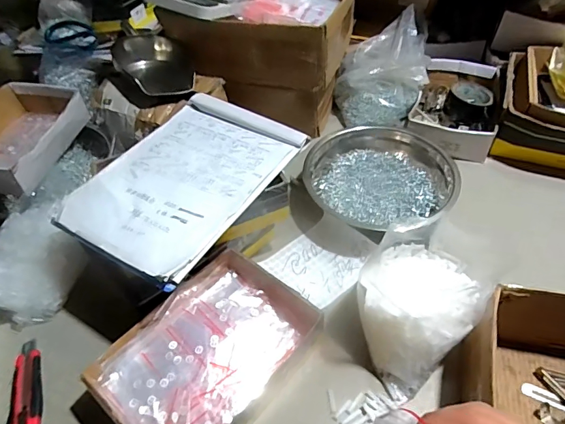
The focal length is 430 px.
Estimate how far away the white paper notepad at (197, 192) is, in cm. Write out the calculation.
Opposite edges: (247, 109), (111, 258)
Real span ~ 28.1 cm
Span in the image = sqrt((247 - 111)**2 + (258 - 109)**2) = 202 px
Depth = focal length * real span / span in the image = 430 * 28.1 / 202 = 59.8 cm
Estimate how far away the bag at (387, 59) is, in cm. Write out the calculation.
Opposite edges: (400, 13), (400, 126)
Real span ~ 23.3 cm
Span in the image = 126 - 13 = 113 px
Depth = focal length * real span / span in the image = 430 * 23.3 / 113 = 88.7 cm
